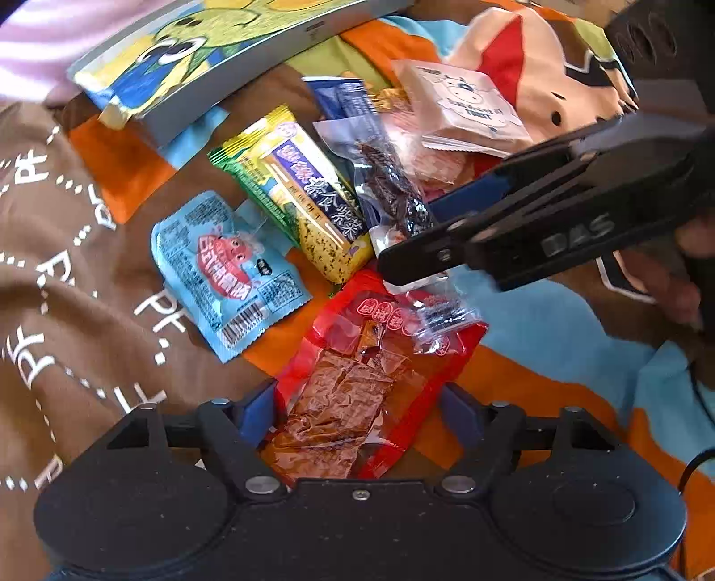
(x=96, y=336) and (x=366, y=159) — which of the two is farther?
(x=366, y=159)

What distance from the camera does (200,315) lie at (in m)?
0.17

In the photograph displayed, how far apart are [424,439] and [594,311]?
13.1 cm

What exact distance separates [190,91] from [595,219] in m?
0.24

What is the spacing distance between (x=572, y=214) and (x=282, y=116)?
6.47 inches

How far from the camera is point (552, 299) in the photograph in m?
0.18

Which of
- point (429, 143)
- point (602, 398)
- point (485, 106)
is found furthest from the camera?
point (485, 106)

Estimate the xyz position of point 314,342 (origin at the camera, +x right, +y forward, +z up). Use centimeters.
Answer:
(-2.1, 15.4, -1.6)

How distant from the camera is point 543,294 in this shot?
0.584 feet

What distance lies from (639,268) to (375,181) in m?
0.19

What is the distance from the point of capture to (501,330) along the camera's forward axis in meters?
0.17

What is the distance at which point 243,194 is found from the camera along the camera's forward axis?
19.3cm

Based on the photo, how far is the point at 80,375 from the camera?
0.11 m

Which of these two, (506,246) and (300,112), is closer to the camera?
(506,246)

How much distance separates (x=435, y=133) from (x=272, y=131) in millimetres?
103

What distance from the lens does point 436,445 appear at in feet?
0.44

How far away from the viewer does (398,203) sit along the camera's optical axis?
0.18m

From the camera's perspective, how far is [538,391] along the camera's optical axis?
0.497ft

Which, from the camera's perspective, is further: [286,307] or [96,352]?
[286,307]

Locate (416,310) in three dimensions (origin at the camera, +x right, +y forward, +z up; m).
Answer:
(0.028, 0.170, -0.002)

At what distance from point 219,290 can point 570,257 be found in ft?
0.54

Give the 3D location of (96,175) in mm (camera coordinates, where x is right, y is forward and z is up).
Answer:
(-202, 181, 101)

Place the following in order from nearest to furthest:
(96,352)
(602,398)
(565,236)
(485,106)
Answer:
(565,236)
(96,352)
(602,398)
(485,106)
